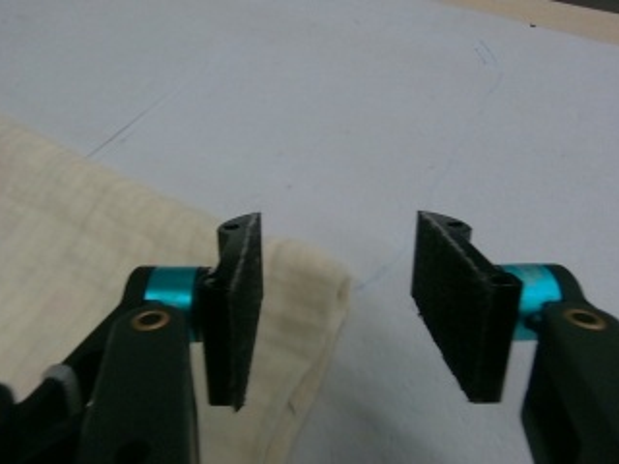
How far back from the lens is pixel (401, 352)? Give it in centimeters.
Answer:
12.5
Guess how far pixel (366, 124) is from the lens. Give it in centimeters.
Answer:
18.4
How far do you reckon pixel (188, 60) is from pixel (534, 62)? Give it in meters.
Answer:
0.174
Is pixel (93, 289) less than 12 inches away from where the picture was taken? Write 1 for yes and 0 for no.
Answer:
1
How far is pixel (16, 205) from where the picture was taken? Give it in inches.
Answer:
6.5
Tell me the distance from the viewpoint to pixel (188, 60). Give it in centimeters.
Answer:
22.0
